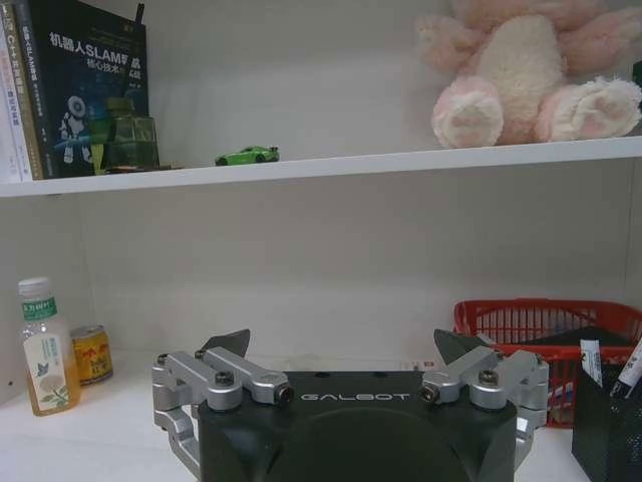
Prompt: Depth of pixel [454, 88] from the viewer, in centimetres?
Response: The depth is 42.0 cm.

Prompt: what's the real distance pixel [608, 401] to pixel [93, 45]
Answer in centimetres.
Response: Somewhere around 80.5 cm.

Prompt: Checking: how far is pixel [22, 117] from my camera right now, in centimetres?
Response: Looks like 55.0 cm.

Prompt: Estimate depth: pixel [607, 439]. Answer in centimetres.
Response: 37.3 cm from the camera.

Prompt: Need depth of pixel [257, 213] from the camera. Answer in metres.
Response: It's about 0.699 m away.

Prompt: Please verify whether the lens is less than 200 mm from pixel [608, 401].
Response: No

